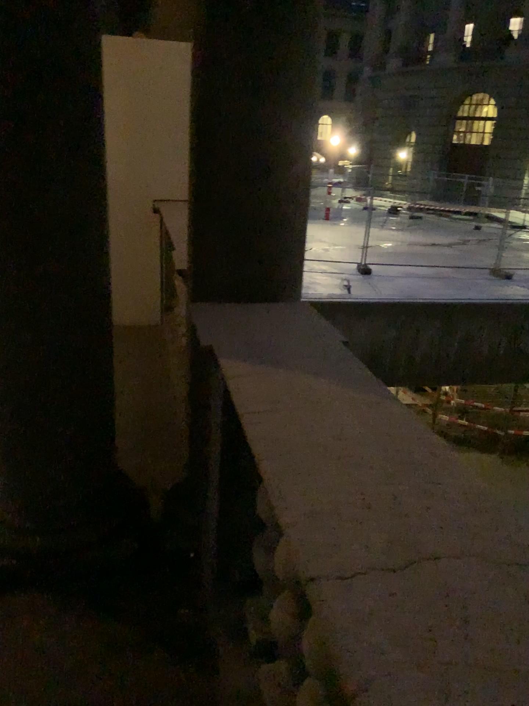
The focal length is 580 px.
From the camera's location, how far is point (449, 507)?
0.84 metres

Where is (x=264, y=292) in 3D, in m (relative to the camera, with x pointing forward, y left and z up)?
(1.93, 0.00, 0.18)

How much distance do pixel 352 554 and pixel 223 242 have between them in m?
1.31

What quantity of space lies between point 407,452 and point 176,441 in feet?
7.01

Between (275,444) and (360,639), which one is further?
(275,444)

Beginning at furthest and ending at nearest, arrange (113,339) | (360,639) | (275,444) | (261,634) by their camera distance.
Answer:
(113,339) → (261,634) → (275,444) → (360,639)

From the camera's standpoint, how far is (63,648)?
1770mm

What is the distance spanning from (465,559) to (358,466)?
0.24 metres

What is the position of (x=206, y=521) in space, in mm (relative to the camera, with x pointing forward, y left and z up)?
(2072, 201, -623)

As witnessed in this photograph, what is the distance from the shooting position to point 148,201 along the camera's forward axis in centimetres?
443

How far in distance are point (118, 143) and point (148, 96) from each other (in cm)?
40

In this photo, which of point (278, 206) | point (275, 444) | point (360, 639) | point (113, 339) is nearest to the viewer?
point (360, 639)

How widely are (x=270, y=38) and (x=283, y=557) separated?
1.40 metres

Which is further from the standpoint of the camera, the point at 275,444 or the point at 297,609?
the point at 297,609

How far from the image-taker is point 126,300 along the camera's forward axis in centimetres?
462

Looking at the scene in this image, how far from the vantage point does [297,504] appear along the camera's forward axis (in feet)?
2.73

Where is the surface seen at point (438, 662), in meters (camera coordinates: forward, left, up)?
(0.59, -0.18, -0.32)

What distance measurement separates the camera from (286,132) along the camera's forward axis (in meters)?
1.78

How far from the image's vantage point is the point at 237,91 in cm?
172

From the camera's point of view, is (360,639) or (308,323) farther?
(308,323)

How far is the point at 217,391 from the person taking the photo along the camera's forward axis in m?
1.91

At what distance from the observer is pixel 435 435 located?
1105 mm

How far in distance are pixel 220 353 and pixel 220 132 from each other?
2.52 feet
